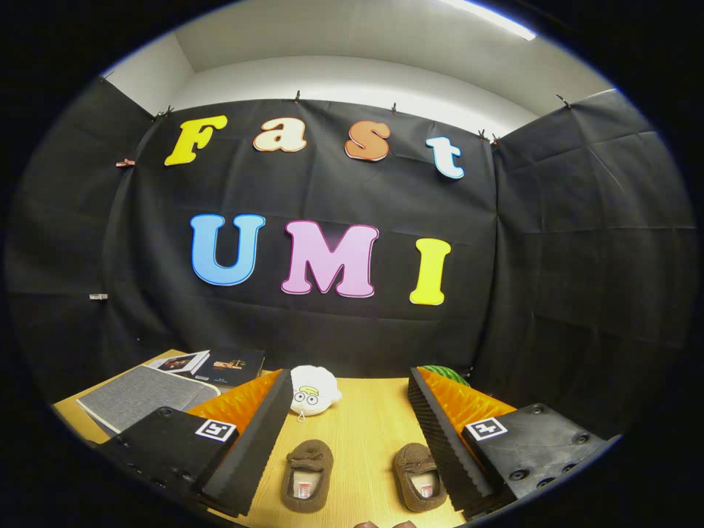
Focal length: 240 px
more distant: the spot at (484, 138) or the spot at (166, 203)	the spot at (484, 138)
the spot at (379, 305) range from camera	93.4 cm
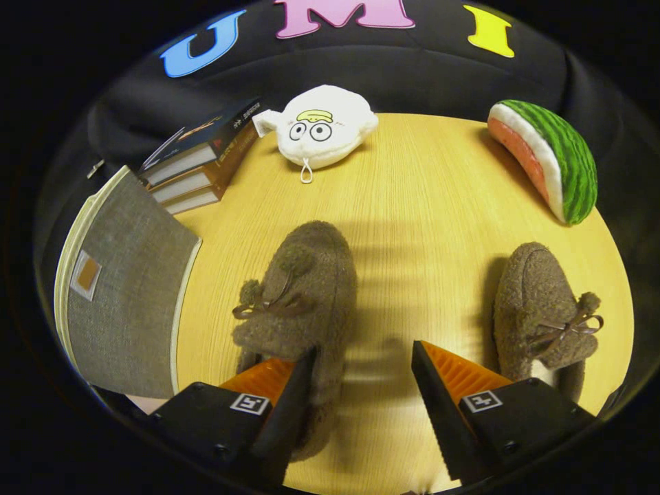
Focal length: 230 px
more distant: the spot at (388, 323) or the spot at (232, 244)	the spot at (232, 244)
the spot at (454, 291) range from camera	19.0 cm
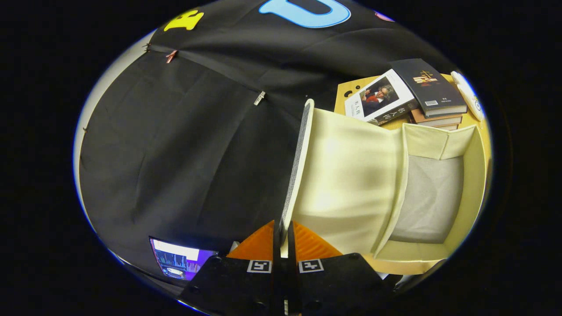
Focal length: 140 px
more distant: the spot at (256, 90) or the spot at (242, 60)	the spot at (256, 90)
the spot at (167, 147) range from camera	54.1 cm
